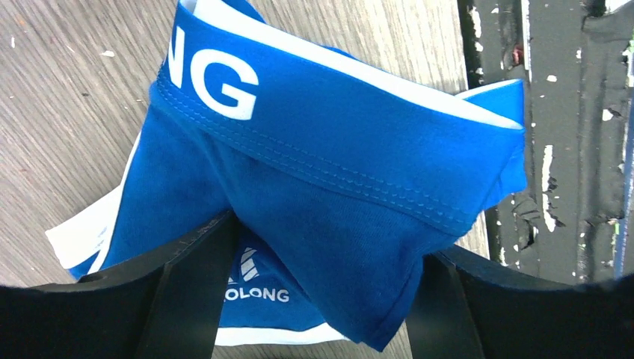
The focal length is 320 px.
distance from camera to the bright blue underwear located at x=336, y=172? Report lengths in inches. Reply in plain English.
The z-distance from the camera to the bright blue underwear located at x=336, y=172 is 3.7 in.
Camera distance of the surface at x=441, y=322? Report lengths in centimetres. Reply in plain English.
The surface at x=441, y=322 has a depth from the camera of 9.0 cm.
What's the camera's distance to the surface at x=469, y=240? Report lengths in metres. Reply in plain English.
Looking through the camera, the surface at x=469, y=240 is about 0.167 m away.
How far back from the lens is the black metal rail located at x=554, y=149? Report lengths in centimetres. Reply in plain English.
The black metal rail located at x=554, y=149 has a depth from the camera of 14.4 cm.
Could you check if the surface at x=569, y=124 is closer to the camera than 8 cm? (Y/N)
N
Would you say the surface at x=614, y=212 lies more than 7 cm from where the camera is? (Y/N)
Y
